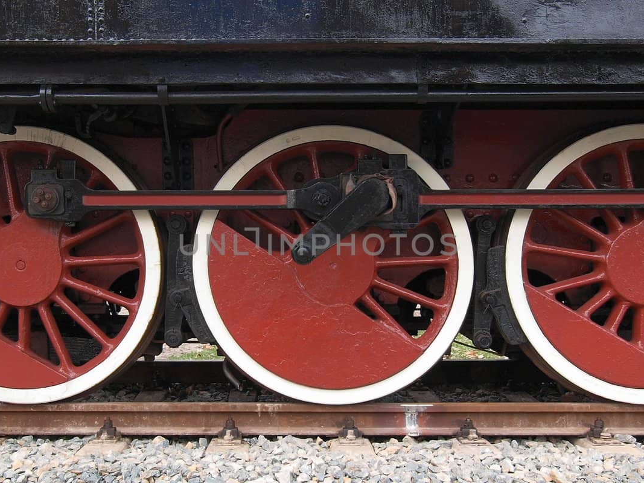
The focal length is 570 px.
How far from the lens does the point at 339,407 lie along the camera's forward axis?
2.76 meters

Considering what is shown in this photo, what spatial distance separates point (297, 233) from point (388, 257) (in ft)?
1.59

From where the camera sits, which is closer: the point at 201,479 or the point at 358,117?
the point at 201,479

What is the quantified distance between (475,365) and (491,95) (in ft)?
6.04

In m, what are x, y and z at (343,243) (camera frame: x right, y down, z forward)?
(0.10, 0.01, 2.73)

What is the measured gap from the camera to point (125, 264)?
298 cm

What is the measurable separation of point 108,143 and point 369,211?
1.42 meters

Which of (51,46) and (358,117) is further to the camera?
(358,117)

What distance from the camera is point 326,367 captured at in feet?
8.95

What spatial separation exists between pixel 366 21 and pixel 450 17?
1.08 feet

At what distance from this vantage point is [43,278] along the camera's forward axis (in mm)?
2727

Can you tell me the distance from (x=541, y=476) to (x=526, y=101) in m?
1.53

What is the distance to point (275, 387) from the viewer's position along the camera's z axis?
8.96 feet

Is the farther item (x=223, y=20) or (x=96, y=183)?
(x=96, y=183)

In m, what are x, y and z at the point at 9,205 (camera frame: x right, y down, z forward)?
(-1.53, -0.18, 2.79)

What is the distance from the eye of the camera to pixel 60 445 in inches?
102

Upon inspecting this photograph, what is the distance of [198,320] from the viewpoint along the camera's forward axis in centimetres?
275

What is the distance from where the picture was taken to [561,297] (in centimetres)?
321

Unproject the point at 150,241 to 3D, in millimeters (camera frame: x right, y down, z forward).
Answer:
(-817, -1, 2726)

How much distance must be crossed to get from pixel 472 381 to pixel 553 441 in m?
0.85

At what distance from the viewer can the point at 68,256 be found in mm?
2782
